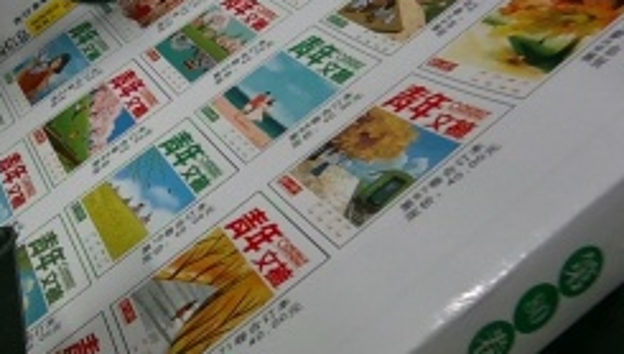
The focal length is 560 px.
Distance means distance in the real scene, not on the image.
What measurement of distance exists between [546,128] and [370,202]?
1.07 inches

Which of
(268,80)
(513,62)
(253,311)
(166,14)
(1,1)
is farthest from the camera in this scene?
(1,1)

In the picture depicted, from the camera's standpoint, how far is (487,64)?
0.11 metres

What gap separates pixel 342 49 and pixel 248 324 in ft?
0.24

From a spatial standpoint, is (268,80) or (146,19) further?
(146,19)

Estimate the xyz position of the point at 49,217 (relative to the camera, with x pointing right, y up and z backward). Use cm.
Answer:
(-5.9, -0.9, -11.7)

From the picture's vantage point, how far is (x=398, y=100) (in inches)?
4.54

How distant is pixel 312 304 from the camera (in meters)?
0.08

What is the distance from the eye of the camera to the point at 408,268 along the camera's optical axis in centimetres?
7.9

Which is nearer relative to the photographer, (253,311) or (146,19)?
(253,311)

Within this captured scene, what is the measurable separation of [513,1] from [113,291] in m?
0.10

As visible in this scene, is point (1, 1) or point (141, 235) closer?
point (141, 235)

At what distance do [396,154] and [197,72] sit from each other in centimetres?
6.6

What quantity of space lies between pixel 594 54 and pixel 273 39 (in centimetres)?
6.7

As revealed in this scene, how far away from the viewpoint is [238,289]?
8.4cm

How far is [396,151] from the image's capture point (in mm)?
94

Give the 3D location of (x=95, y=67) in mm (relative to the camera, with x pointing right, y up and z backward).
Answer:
(-61, 31, -151)

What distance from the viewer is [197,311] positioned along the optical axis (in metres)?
0.08

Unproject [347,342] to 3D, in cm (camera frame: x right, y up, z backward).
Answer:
(0.5, -2.2, -7.4)

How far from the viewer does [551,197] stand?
0.258 ft

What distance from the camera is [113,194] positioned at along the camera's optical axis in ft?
0.40

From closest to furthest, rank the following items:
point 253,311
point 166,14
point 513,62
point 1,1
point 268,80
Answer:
point 253,311
point 513,62
point 268,80
point 166,14
point 1,1
